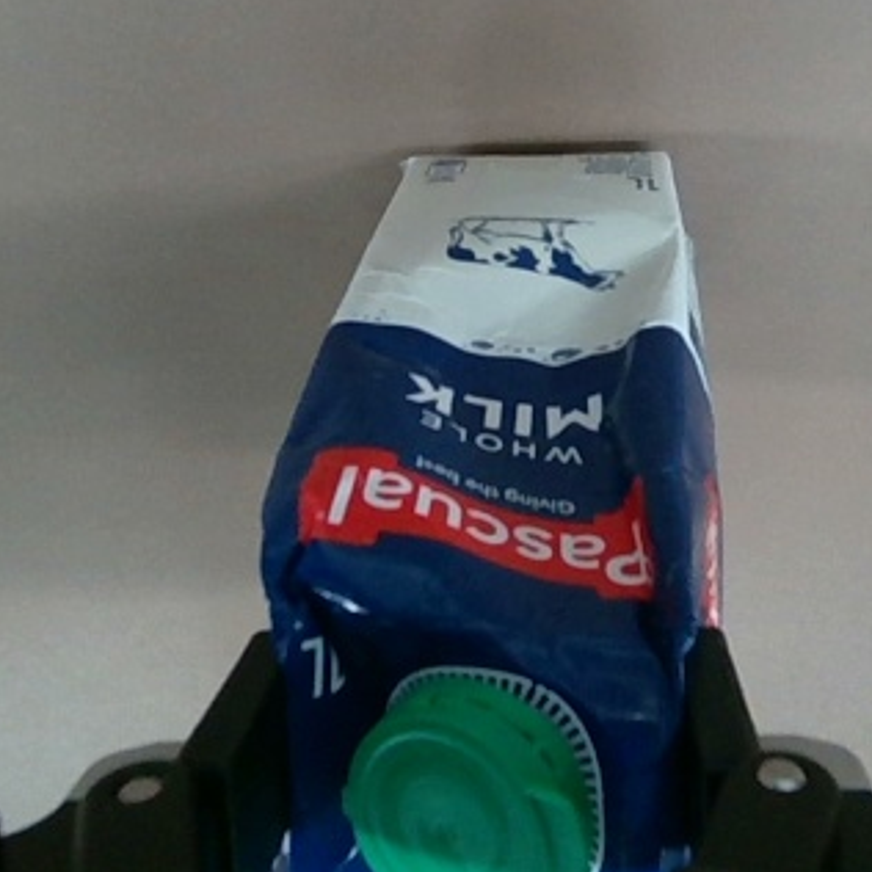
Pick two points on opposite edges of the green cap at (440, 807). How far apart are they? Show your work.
Physical size ≈ 3.2 cm
Endpoints: (346, 807), (597, 807)
Size in the image = 597 - 346 = 251 px
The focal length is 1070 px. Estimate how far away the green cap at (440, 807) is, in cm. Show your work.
Depth = focal length × physical size / size in the image = 1070 × 3.2 / 251 = 13.6 cm
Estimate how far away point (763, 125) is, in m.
0.306
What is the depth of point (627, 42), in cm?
29.6
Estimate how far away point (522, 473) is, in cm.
17.4
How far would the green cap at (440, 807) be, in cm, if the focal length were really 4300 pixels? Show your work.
Depth = focal length × physical size / size in the image = 4300 × 3.2 / 251 = 54.8 cm
